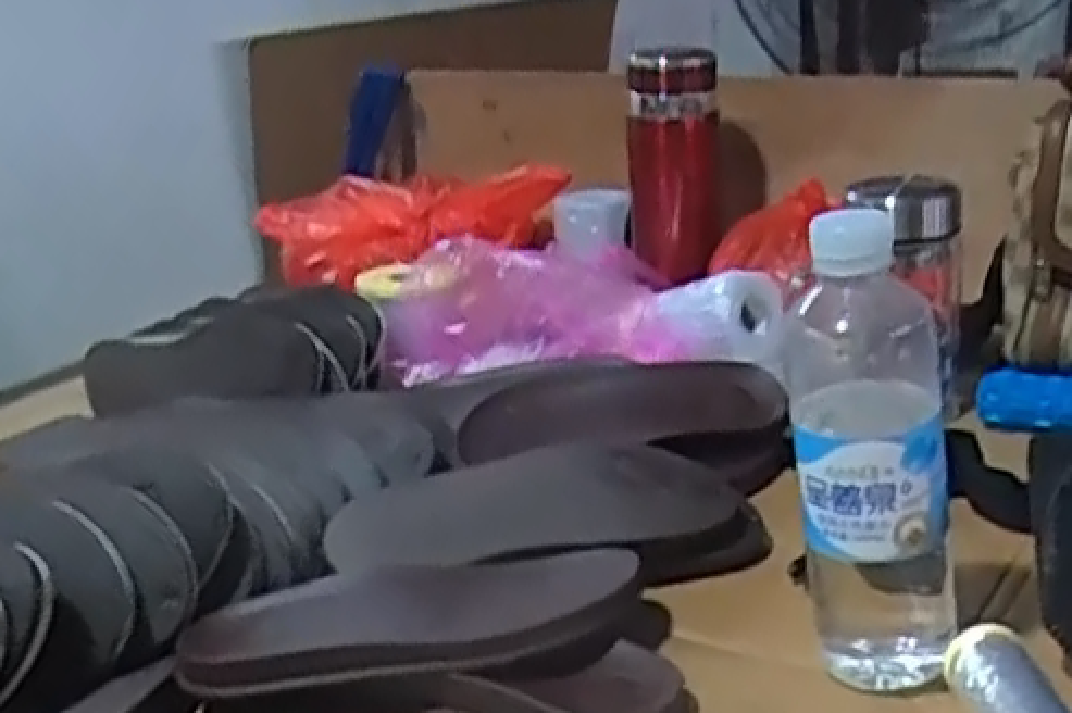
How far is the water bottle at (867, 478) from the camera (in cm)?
53.0
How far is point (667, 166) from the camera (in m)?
0.978
